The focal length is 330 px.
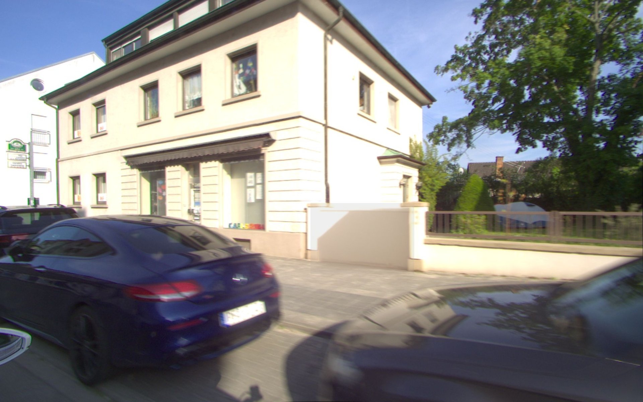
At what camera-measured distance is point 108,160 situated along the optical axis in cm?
1473

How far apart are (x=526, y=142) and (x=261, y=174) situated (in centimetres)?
1516

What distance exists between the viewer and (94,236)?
10.8ft

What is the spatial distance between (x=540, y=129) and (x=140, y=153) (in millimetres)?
18101

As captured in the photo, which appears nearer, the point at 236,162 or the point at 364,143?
the point at 236,162

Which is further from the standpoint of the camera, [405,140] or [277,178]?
[405,140]

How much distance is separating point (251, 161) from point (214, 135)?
1457 millimetres

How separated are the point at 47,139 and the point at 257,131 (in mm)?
24717

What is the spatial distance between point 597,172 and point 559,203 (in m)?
6.15

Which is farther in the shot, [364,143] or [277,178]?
[364,143]

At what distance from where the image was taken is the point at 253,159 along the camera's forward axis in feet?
32.7

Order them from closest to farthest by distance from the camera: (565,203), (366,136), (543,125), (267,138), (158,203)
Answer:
1. (267,138)
2. (366,136)
3. (158,203)
4. (543,125)
5. (565,203)

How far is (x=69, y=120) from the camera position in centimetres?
1713

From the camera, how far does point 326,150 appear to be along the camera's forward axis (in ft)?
32.1

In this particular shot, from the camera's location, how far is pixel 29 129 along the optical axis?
79.5 ft

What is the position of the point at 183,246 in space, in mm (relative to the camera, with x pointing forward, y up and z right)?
(3214, -367, -1352)

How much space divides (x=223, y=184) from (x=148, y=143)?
4623 mm

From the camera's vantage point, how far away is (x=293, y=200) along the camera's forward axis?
9.01 m

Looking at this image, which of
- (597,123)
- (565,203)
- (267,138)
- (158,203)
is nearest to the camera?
(267,138)

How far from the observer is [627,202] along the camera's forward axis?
17728mm

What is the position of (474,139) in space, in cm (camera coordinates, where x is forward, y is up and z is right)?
(1955, 384, 904)

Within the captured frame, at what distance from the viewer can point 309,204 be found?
28.4 ft

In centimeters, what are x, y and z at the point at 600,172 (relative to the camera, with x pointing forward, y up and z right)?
(1527, 155, 1297)
